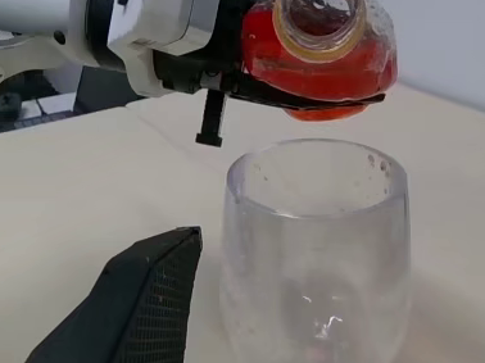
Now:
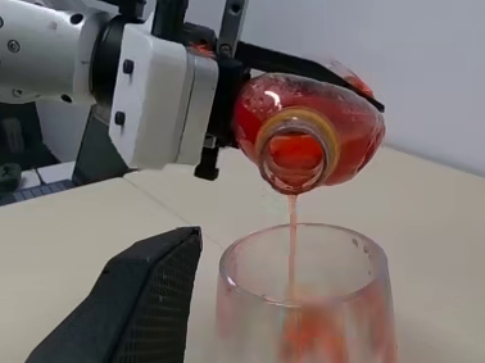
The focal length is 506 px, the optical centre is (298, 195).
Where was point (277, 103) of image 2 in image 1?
moved
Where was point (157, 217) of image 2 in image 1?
[159, 147]
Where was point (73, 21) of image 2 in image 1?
moved
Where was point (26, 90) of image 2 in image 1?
moved
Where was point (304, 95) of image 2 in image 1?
moved
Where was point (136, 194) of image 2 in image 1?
[138, 124]
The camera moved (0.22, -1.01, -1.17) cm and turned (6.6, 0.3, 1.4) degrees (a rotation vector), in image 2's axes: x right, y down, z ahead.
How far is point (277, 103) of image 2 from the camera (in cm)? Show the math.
Same point in image 1: it moved, so can't triangulate
Depth ~ 19.1 cm
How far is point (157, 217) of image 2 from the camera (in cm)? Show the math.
Same point in image 1: (159, 147)
Lens distortion: small
Corrected for the turn = (159, 147) rotated by (-6.6, -0.3, -1.4) degrees = (156, 209)
Disparity in y = 209 - 217 = -8 px, too small to triangulate
Depth ~ 60.7 cm
